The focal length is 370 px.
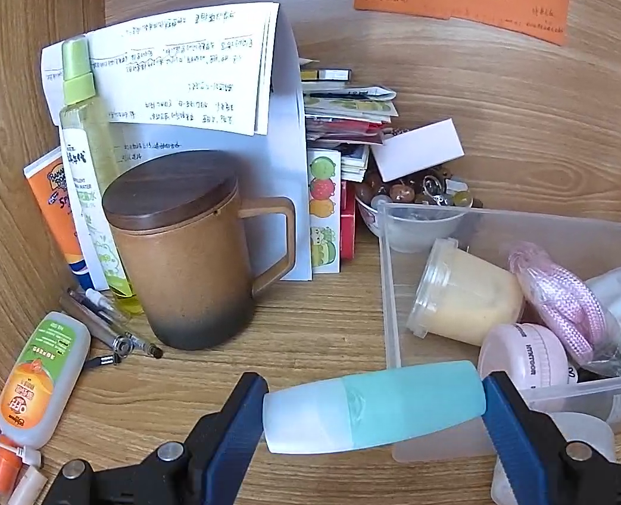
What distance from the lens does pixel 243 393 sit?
10.0 centimetres

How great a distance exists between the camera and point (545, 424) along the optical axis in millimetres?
69

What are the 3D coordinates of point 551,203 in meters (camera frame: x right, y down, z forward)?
(0.274, -0.063, 0.355)

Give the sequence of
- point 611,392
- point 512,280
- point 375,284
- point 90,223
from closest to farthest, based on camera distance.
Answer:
1. point 611,392
2. point 512,280
3. point 90,223
4. point 375,284

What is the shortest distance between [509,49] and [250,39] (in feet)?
0.866

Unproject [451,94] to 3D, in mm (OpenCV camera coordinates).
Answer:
(130, -158, 314)

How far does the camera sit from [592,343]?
6.06 inches

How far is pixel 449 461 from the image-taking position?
0.168 m

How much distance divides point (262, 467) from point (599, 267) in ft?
1.041

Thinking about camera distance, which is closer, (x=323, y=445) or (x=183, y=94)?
(x=323, y=445)

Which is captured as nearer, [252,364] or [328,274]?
[252,364]

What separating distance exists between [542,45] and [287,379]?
375mm

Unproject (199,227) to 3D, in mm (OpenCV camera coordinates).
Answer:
(-62, -15, 197)

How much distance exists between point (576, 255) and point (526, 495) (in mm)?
267

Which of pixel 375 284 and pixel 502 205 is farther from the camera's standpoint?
pixel 502 205

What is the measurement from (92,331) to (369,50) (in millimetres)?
339

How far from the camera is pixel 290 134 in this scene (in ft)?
0.757

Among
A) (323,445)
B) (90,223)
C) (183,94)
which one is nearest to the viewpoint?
(323,445)

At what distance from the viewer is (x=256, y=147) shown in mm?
242

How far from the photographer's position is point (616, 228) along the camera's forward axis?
0.228 meters

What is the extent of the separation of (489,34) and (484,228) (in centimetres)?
19.6

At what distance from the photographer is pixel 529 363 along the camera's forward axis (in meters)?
0.146

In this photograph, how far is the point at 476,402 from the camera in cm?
9.5
